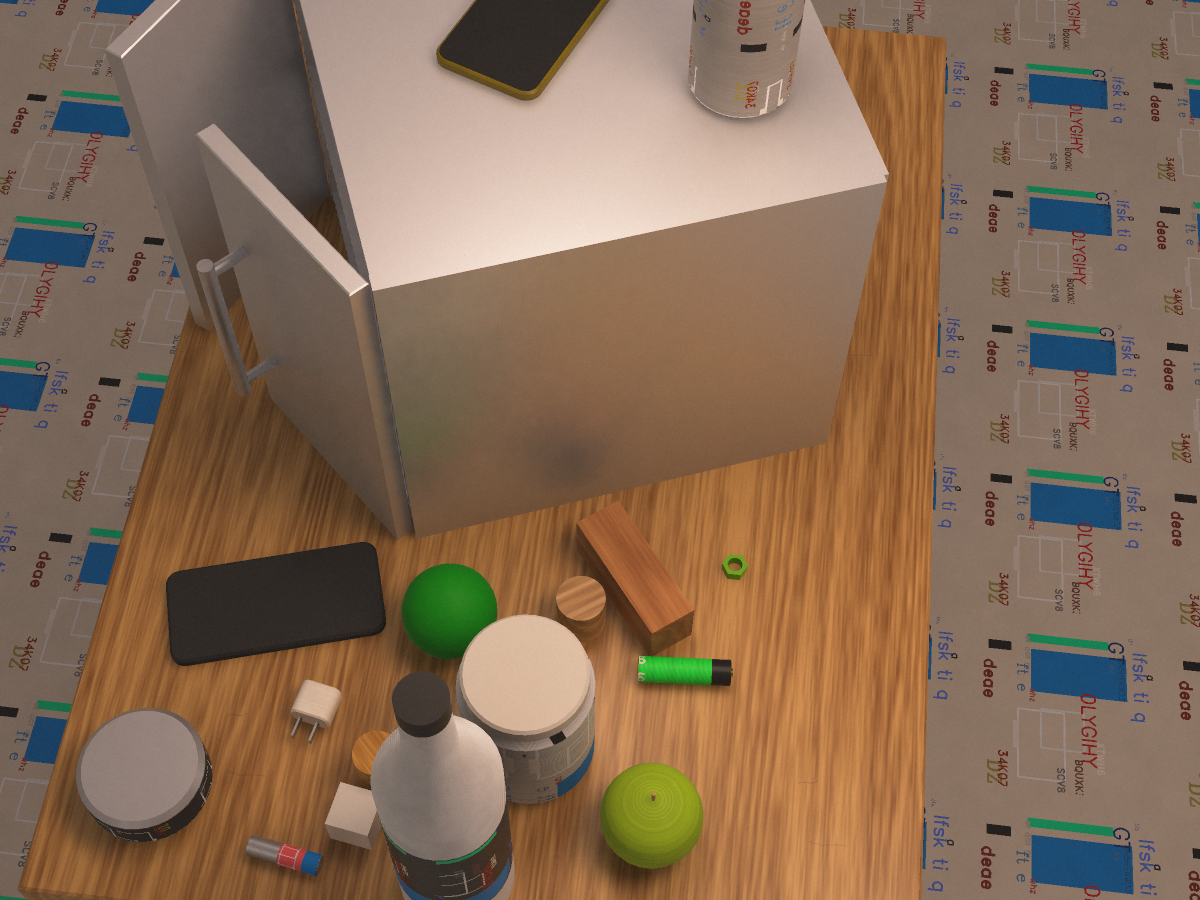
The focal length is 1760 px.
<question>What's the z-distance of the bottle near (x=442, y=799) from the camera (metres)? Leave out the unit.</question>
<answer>0.97</answer>
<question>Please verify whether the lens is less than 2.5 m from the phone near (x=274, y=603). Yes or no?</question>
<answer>Yes.</answer>
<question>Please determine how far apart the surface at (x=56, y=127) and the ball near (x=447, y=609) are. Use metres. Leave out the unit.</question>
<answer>1.63</answer>
